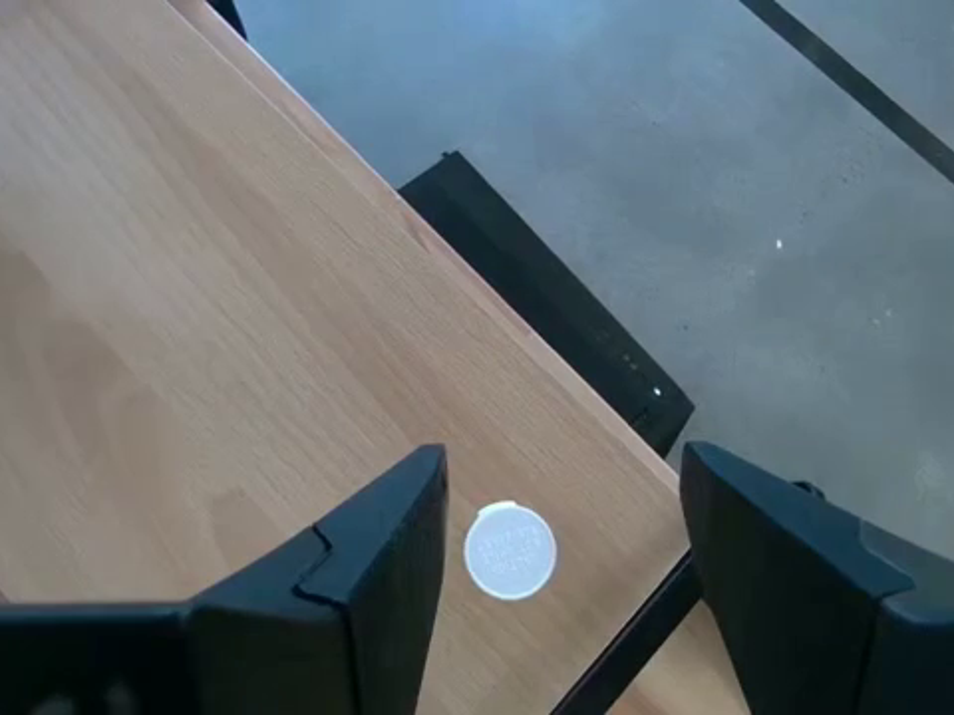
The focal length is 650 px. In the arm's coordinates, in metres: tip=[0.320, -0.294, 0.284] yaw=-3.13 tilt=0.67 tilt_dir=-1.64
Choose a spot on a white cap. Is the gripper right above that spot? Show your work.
White cap: at (511, 549)
Where the gripper would land: (515, 522)
Offset right in the picture ≈ -0.001 m
Offset up in the picture ≈ -0.010 m
Picture right, in the arm's axes = (cos(yaw), sin(yaw)) = (cos(-3.13), sin(-3.13)) = (-1.000, -0.012)
Picture up, in the arm's axes = (-sin(yaw), cos(yaw)) = (0.012, -1.000)
Move = offset right * picture right + offset up * picture up = -0.001 * (-1.000, -0.012) + (-0.010) * (0.012, -1.000) = (0.001, 0.010) m
New position = tip + move = (0.320, -0.294) + (0.001, 0.010) = (0.321, -0.284) m
Length of the move = sqrt(0.001^2 + 0.010^2) = 0.010 m
Lined up (within 0.02 m)? 0.010 < 0.02, so yes
